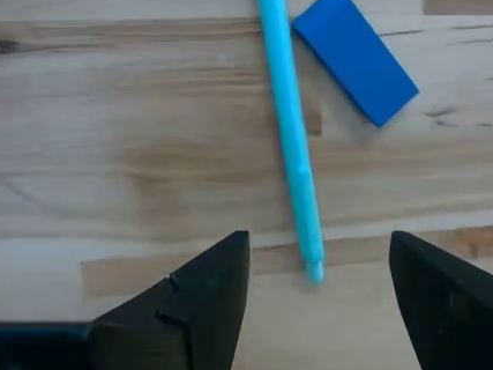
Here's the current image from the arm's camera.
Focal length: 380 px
How far am I from the light-blue pen @ (290, 129), measured at the fingertips? (Unit: cm)
=> 5 cm
Does the blue eraser @ (356, 55) lie closer than 20 cm to the tips of the claw?
=> yes
